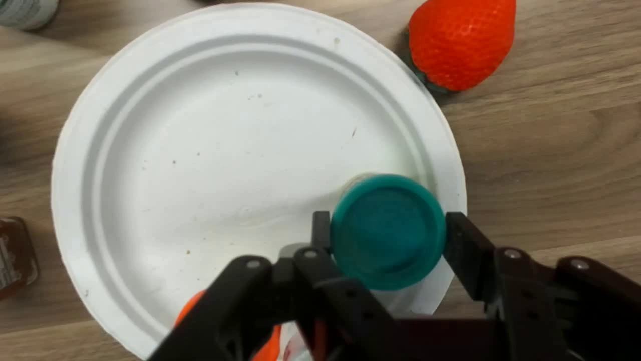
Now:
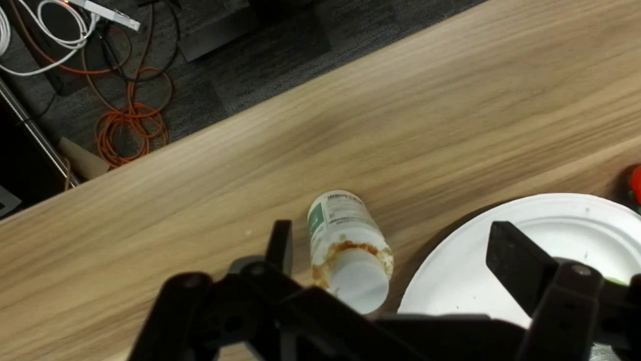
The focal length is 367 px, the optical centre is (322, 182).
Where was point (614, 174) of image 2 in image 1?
[405, 23]
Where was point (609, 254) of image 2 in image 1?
[381, 136]
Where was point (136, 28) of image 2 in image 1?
out of view
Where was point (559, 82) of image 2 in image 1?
out of view
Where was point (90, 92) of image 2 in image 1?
out of view
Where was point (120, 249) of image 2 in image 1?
out of view
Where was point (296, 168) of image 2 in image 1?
out of view
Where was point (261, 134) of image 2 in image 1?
out of view
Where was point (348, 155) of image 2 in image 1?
out of view
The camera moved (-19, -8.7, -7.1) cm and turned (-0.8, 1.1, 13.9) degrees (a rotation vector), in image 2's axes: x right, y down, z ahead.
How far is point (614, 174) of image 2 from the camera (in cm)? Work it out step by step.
In image 1: (405, 23)
Lens distortion: small
With the camera's turn undone = (405, 23) rotated by (0.8, -1.1, -13.9) degrees = (357, 3)
Disparity in x = 357 - 614 = -257 px
Pixels from centre = 357 - 322 = 35 px
Depth = (focal length · move right - pixels from centre · move ahead) / disparity = (367 · (-19) - 35 · (-7.1)) / (-257) = (-6973 - (-248.5)) / (-257) = -6724.5 / (-257) = 26.2 cm
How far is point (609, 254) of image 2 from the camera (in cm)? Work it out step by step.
In image 1: (381, 136)
Lens distortion: small
With the camera's turn undone = (381, 136) rotated by (0.8, -1.1, -13.9) degrees = (361, 119)
Disparity in x = 361 - 609 = -248 px
Pixels from centre = 361 - 322 = 39 px
Depth = (focal length · move right - pixels from centre · move ahead) / disparity = (367 · (-19) - 39 · (-7.1)) / (-248) = (-6973 - (-276.9)) / (-248) = -6696.1 / (-248) = 27.0 cm
